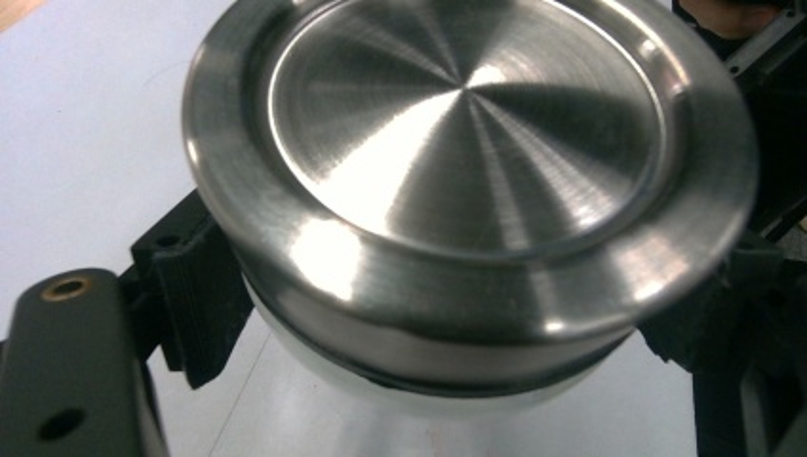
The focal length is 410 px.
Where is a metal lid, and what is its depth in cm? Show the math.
Pixel: (472, 160)
Edge pixels: (202, 196), (752, 196)
Size in pixels = 752 - 202 = 550 px
Actual size ≈ 8.3 cm
Distance from the camera = focal length × actual size / size in pixels = 410 × 8.3 / 550 = 6.2 cm
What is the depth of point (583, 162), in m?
0.066
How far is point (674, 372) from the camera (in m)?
0.200
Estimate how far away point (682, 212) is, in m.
0.061
